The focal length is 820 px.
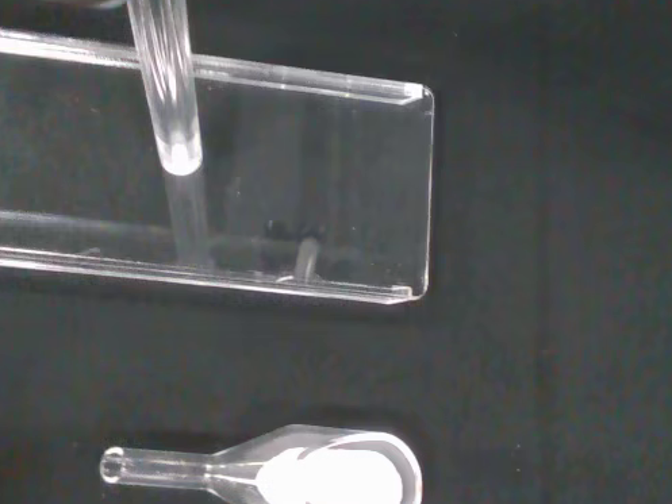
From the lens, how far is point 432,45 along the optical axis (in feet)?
1.185

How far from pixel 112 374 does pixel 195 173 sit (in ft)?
0.273

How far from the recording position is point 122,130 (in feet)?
1.076

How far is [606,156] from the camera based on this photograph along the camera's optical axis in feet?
1.155

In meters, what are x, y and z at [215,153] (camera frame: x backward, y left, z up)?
(-0.329, 0.048, 0.039)

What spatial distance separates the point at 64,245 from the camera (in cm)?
30.9

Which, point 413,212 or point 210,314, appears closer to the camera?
point 210,314

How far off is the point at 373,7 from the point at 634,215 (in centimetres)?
14.4

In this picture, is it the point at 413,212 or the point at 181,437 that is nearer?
the point at 181,437

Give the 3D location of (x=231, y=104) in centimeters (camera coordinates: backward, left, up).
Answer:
(-33.8, 4.2, 6.0)

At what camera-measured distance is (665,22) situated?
15.02 inches

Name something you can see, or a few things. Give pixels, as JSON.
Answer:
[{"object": "little glass scoop", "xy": [319, 480]}]

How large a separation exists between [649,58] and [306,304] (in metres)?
0.198

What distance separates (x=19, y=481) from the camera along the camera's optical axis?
27.9 centimetres

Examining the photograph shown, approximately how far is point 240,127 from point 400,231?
0.254 feet

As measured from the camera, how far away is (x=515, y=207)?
0.338 m

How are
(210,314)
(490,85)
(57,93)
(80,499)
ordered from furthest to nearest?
(490,85) → (57,93) → (210,314) → (80,499)

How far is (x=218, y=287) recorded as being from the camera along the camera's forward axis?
310 millimetres
